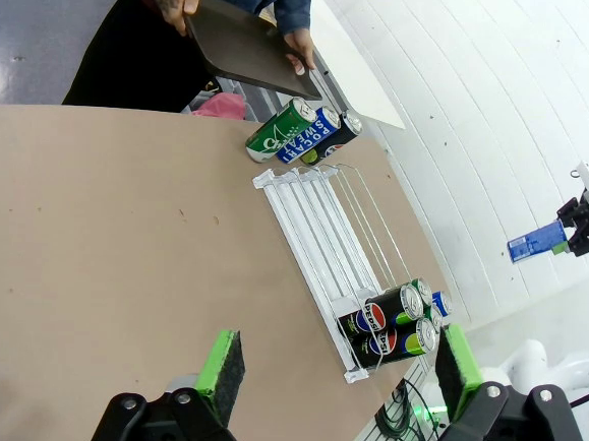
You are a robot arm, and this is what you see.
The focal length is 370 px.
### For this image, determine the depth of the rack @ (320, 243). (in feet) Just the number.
2.2

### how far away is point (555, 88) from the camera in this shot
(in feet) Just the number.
4.7

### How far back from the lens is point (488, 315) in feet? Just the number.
6.1

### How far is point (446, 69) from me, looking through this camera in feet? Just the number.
5.8

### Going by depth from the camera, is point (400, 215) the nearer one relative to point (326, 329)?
no

